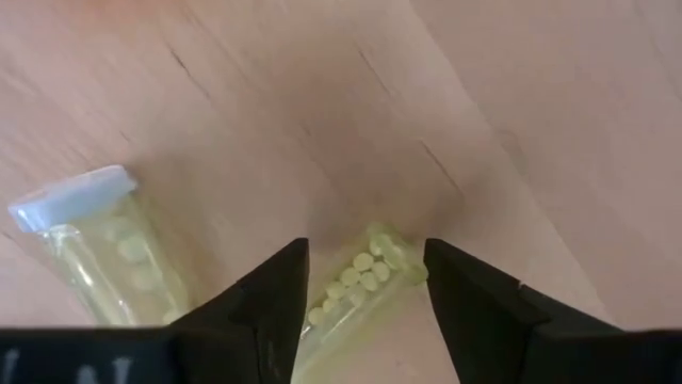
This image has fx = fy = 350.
Question: At what distance from the camera does the point at <281, 57> appear? In m, please.
Answer: 0.095 meters or so.

Question: At what distance from the camera does the point at <594, 244> appear? In m, please.
Answer: 0.115 meters or so.

Question: At what distance from the camera does the point at <540, 330> appear? In m, please.
Answer: 0.054 meters or so.

